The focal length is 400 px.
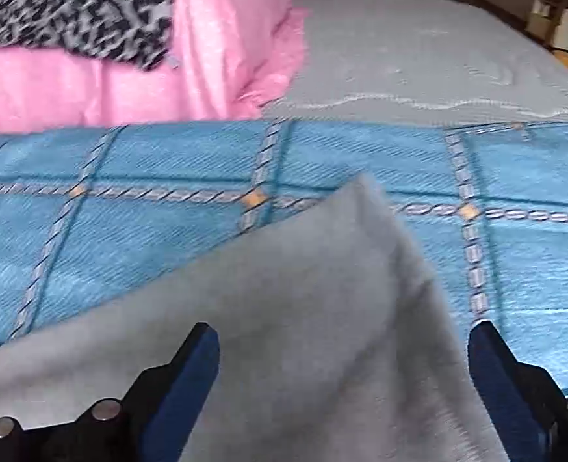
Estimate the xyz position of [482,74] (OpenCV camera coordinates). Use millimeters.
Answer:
(529, -430, 933)

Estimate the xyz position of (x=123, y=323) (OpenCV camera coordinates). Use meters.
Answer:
(-0.084, 0.047, 0.193)

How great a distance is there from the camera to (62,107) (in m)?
0.624

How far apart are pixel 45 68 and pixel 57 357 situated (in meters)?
0.625

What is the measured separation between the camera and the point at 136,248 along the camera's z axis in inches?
8.77

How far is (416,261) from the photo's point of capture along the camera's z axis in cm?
20.5

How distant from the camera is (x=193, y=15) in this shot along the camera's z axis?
0.584 meters

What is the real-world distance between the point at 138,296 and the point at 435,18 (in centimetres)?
166.7

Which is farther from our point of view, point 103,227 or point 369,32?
point 369,32

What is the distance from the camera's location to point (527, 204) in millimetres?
223

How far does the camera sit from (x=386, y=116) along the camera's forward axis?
754 mm

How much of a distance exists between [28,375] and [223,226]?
14.4 centimetres

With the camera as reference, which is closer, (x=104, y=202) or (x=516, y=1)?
(x=104, y=202)

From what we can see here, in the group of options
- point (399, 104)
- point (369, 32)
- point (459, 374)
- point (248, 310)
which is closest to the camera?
point (459, 374)

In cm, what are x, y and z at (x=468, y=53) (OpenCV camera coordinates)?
(56.4, -56.2, 107.4)

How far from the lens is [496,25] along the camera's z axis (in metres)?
1.442

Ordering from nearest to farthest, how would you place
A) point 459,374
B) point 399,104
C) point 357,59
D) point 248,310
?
point 459,374 → point 248,310 → point 399,104 → point 357,59

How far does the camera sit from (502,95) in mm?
837

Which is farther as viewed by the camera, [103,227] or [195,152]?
[195,152]

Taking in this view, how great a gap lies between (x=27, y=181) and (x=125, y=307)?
6.04 inches

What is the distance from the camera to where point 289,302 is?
0.195 m

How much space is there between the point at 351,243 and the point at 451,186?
0.081m

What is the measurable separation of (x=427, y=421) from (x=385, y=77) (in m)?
0.900
